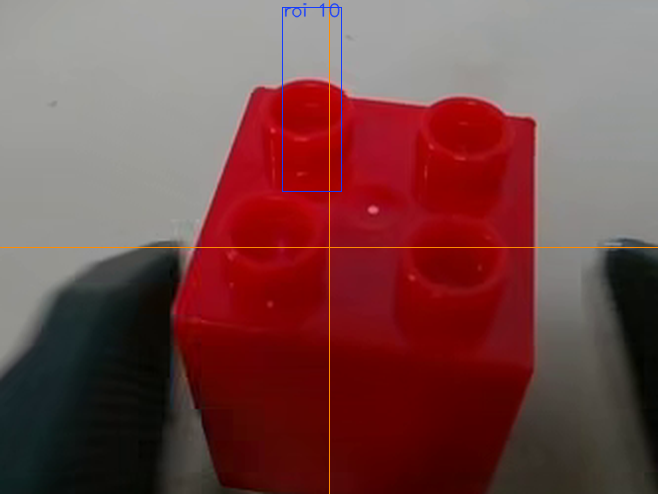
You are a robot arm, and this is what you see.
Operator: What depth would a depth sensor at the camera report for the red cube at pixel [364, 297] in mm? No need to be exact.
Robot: The red cube at pixel [364, 297] lies at roughly 71mm from the camera.
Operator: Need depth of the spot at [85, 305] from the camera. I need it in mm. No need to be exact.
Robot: The range from the camera to the spot at [85, 305] is 80mm.
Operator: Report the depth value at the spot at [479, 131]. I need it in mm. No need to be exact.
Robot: Measured from the camera, the spot at [479, 131] is 80mm away.
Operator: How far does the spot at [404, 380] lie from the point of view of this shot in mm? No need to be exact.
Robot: Along the camera's viewing axis, the spot at [404, 380] is 71mm out.
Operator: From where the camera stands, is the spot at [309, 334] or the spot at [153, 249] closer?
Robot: The spot at [309, 334] and the spot at [153, 249] differ in depth, and the closer of them is the spot at [309, 334].
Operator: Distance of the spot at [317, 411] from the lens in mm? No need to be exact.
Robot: The z-distance from the camera to the spot at [317, 411] is 78mm.
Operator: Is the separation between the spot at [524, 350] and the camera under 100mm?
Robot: Yes.
